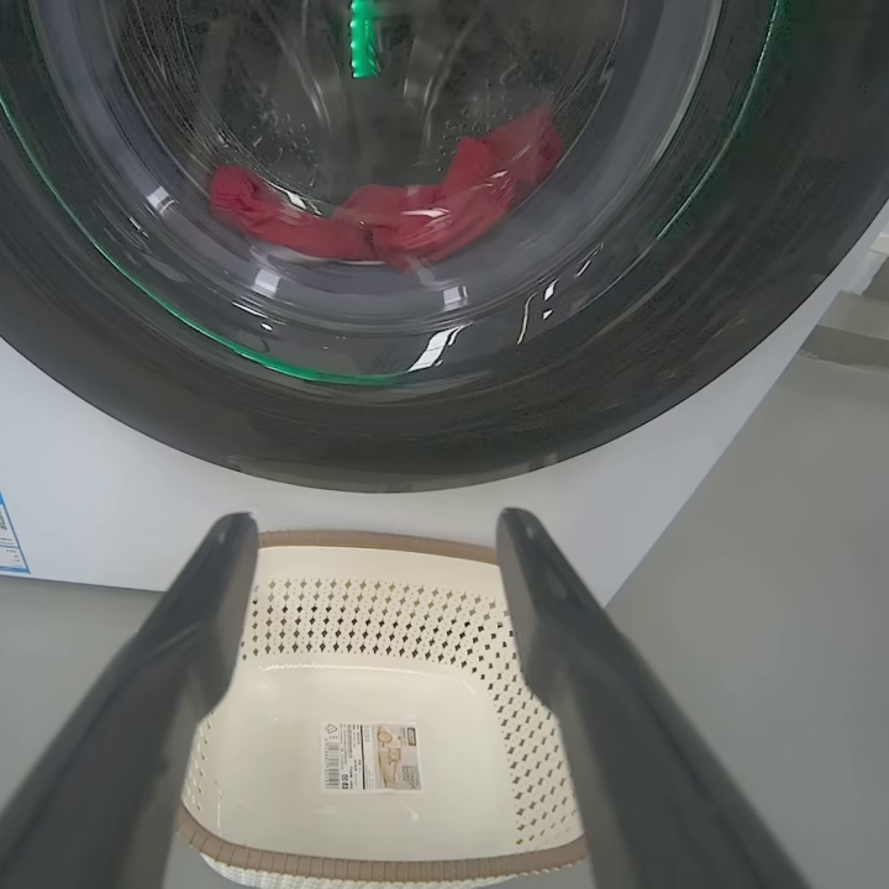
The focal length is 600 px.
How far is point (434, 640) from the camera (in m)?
0.516
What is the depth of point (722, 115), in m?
0.257
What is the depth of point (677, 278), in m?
0.289
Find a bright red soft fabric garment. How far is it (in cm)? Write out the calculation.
Pixel: (405, 226)
Edge pixels: (240, 230), (548, 173)
Size in pixels = √((548 - 240)² + (230 - 173)²) = 313 px
True size ≈ 18.7 cm
Depth = focal length · true size / size in pixels = 600 · 18.7 / 313 = 35.8 cm
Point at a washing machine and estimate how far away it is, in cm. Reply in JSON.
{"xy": [317, 263], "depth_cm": 37.7}
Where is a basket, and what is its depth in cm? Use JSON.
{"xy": [378, 779], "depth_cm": 44.9}
